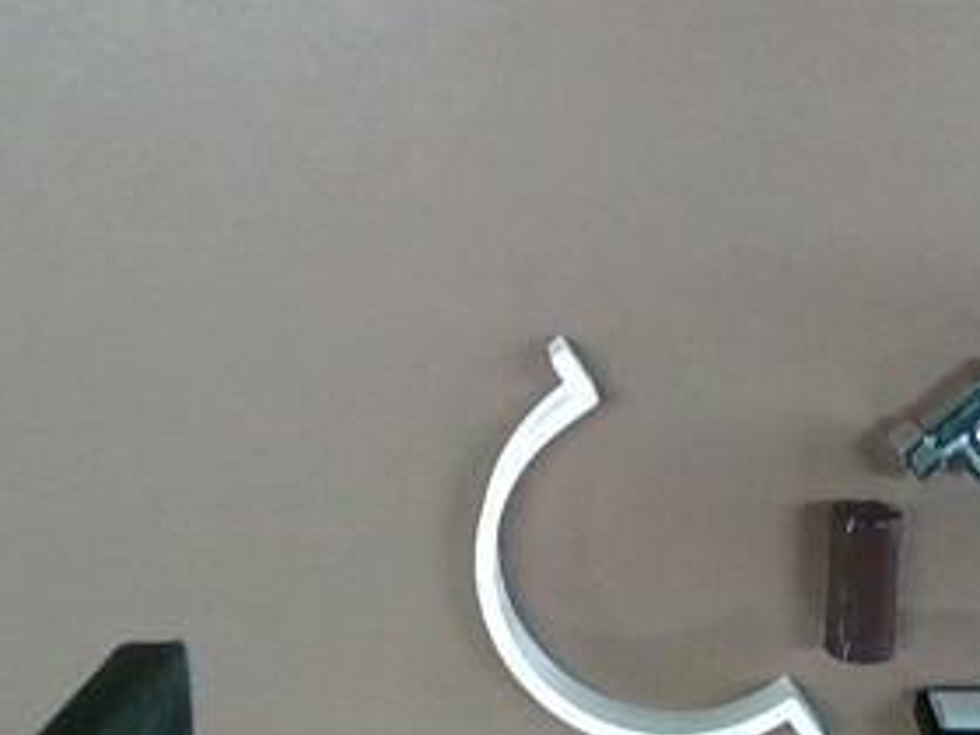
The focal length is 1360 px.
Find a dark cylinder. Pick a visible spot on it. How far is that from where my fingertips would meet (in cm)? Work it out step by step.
Where the fingertips would meet: pixel (590, 723), depth ≈ 16.4 cm
Dark cylinder: pixel (862, 526), depth ≈ 55.1 cm
Forward = object depth − fingertip depth = 55.1 − 16.4 = 38.7 cm
Right of the fingertips ≈ 8.6 cm
Down from the fingertips ≈ 6.6 cm
Straight-line distance = √(forward² + right² + down²) = √(38.7² + 8.6² + 6.6²) = 40.2 cm
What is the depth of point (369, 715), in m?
0.567
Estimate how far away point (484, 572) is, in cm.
54.3
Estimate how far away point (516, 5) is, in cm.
54.4
